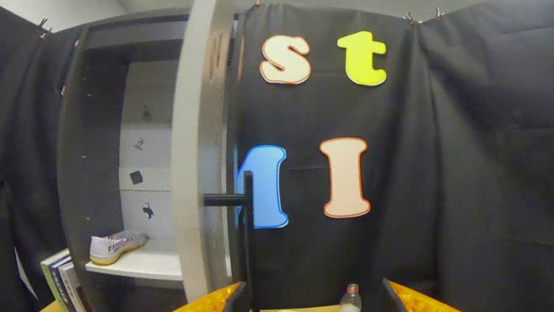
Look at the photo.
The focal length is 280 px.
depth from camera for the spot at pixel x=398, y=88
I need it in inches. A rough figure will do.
The camera is 38 in from the spot at pixel x=398, y=88.
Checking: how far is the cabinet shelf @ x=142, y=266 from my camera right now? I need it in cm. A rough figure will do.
Roughly 51 cm from the viewpoint.
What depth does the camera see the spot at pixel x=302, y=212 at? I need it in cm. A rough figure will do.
It's 94 cm away.
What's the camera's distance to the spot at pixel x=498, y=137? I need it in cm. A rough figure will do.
Estimated at 61 cm.
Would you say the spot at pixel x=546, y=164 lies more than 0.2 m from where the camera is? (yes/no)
Yes.
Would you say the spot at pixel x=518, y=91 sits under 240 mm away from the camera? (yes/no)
No.
